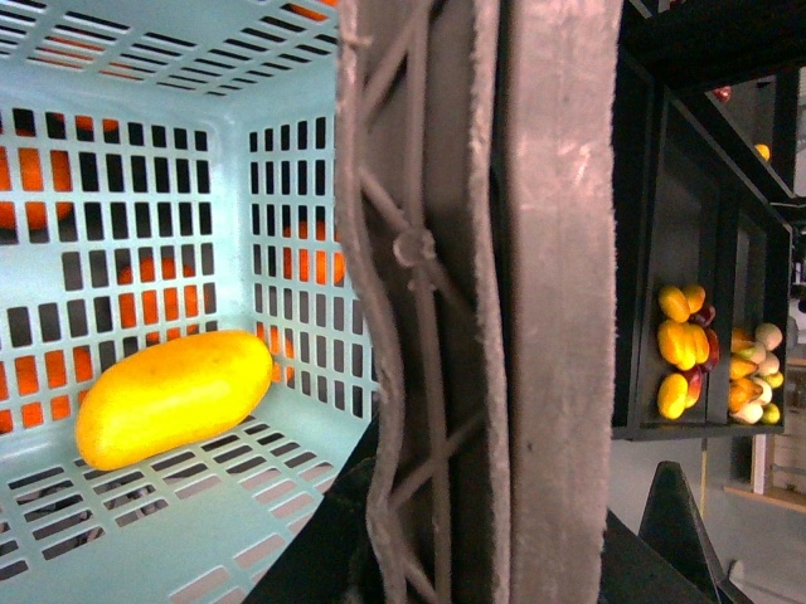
Input: The mango — how wide is it in reality?
A: 2.4 in B: 4.4 in C: 0.7 in D: 1.3 in
Output: A
Input: From the camera, how far is the mango?
A: 6.0 in B: 3.3 in C: 19.9 in D: 10.9 in
Output: D
